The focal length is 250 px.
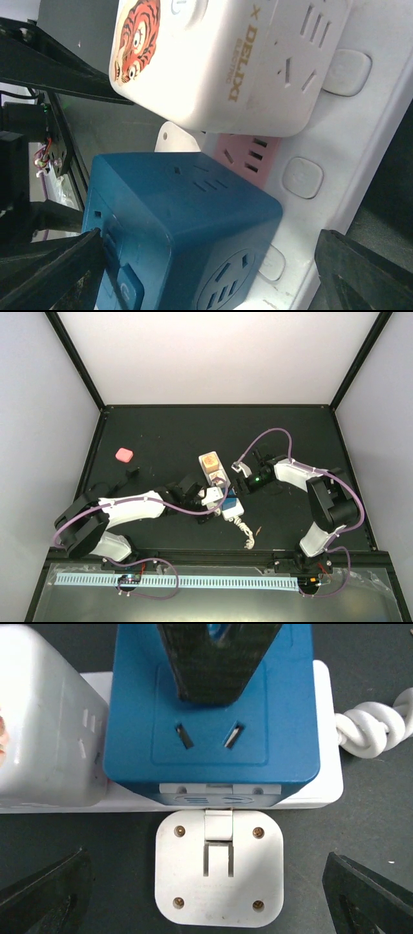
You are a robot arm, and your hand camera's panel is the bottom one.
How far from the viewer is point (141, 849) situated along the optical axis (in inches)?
5.91

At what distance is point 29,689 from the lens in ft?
0.26

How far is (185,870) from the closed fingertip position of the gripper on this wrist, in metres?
0.04

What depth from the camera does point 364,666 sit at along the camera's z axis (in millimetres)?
165

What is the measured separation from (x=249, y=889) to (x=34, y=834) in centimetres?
13.3

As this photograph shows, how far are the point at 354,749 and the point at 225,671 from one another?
4.43 inches

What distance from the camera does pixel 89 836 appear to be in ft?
0.50

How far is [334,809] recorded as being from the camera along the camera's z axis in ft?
0.48

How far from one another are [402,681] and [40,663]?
0.20m

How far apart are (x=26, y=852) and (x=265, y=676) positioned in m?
0.17

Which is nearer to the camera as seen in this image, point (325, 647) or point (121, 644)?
point (121, 644)

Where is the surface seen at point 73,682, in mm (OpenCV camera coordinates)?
(-53, -39, 101)

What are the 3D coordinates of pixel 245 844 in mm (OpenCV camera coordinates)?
(19, 32, 128)

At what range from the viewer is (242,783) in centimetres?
6.7

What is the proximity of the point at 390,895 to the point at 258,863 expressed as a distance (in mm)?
67

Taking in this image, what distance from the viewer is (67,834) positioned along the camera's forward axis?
0.508 ft

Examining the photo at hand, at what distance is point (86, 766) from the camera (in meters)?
0.11

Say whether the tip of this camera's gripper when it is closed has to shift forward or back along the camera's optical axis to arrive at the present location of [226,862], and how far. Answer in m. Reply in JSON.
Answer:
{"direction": "forward", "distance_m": 0.032}

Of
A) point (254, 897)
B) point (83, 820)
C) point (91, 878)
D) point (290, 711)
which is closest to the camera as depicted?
point (290, 711)

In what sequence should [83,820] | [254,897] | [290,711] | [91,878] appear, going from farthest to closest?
[83,820], [254,897], [91,878], [290,711]

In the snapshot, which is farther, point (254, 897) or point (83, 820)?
point (83, 820)

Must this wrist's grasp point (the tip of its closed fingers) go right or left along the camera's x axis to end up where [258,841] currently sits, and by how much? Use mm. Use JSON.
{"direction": "right", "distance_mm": 25}

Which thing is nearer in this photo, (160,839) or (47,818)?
(160,839)

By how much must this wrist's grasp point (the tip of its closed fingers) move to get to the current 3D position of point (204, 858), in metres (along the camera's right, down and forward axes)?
(-0.002, 0.007, 0.034)

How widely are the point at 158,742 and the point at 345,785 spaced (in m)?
0.13

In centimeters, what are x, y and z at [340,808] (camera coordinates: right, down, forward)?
(7.8, 1.6, 14.8)

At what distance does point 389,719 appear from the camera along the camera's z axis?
4.86 inches
